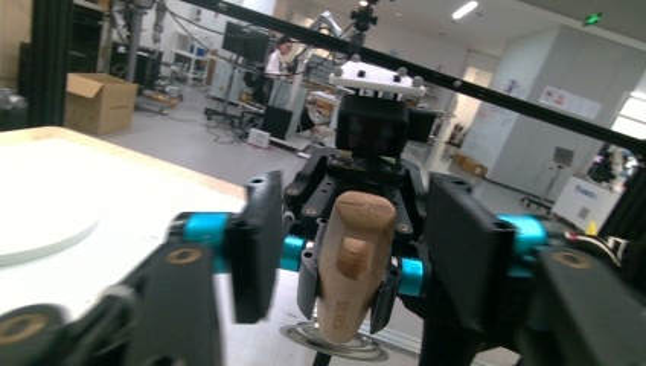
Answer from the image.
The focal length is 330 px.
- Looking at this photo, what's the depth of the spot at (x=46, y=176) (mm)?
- approx. 432 mm
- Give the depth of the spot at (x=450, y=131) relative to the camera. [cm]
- approx. 501.7 cm
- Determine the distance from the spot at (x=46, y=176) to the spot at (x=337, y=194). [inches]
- approx. 17.6 in
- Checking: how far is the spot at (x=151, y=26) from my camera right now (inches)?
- approx. 125.1 in
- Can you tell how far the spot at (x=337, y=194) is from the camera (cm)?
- approx. 18.8 cm
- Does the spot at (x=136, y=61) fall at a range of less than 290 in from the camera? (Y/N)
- Y
